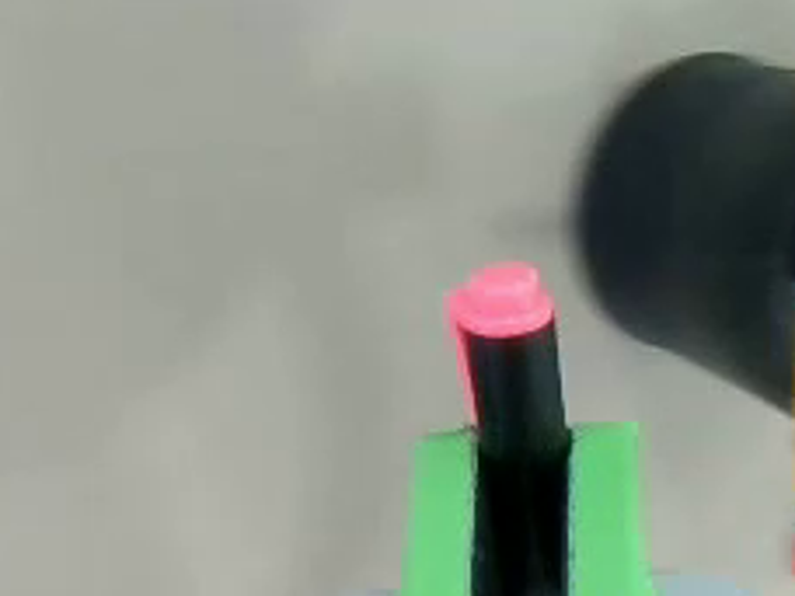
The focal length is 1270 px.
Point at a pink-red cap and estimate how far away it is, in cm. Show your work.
Location: (500, 304)
Endpoints: (448, 299), (552, 299)
Span in pixels = 552 − 448 = 104 px
Actual span ≈ 1.2 cm
Distance = focal length × actual span / span in pixels = 1270 × 1.2 / 104 = 14.7 cm
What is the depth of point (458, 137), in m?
0.313
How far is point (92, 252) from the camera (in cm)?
28.3
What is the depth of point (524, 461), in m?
0.142
